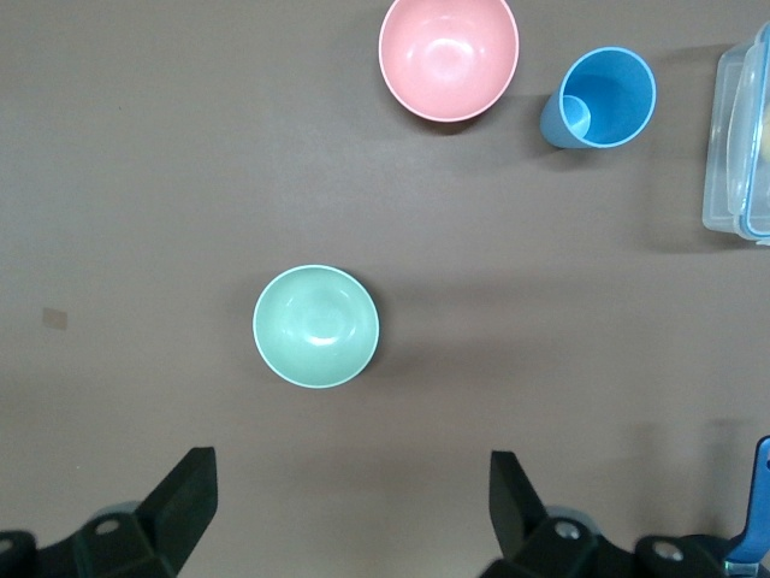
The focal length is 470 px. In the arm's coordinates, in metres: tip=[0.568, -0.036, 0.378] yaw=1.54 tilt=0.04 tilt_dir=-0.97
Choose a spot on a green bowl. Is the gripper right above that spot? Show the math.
Green bowl: pixel (317, 324)
Where the gripper would land: (386, 296)
Gap right in the picture ≈ -0.081 m
Gap up in the picture ≈ -0.032 m
Picture right, in the arm's axes = (cos(yaw), sin(yaw)) = (cos(1.54), sin(1.54)) = (0.031, 1.000)
Picture up, in the arm's axes = (-sin(yaw), cos(yaw)) = (-1.000, 0.031)
Move = gap right * picture right + gap up * picture up = -0.081 * (0.031, 1.000) + (-0.032) * (-1.000, 0.031) = (0.029, -0.082) m
Target = tip + move = (0.568, -0.036) + (0.029, -0.082) = (0.597, -0.118) m
Length of the move = sqrt(0.029^2 + (-0.082)^2) = 0.087 m
Lined up (within 0.02 m)? 0.087 >= 0.02, so no
